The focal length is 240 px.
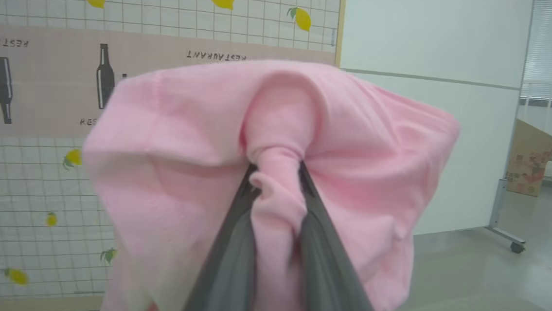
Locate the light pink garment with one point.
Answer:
(190,173)

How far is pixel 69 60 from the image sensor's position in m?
0.60

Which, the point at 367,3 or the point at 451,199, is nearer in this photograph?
the point at 367,3

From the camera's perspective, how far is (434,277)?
41.01 inches

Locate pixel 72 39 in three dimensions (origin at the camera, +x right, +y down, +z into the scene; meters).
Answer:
(-0.551, -0.315, 0.588)

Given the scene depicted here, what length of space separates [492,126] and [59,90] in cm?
180.9

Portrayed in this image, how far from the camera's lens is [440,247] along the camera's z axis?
4.185 ft

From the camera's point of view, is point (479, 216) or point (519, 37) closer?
point (519, 37)

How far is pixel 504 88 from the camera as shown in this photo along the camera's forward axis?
3.817 ft

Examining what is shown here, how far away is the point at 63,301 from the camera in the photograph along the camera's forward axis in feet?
2.52

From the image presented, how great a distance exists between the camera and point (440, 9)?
3.222ft

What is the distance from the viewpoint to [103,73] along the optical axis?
0.63 meters

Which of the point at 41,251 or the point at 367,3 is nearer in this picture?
the point at 41,251

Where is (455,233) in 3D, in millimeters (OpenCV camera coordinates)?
(1018, 440, 1356)

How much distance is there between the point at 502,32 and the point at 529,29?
19.4 cm

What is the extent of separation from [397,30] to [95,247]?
1394mm

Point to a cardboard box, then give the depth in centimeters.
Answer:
(531, 160), 196.2 centimeters

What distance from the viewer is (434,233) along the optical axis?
130.1 centimetres

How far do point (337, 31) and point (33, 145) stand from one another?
977 millimetres
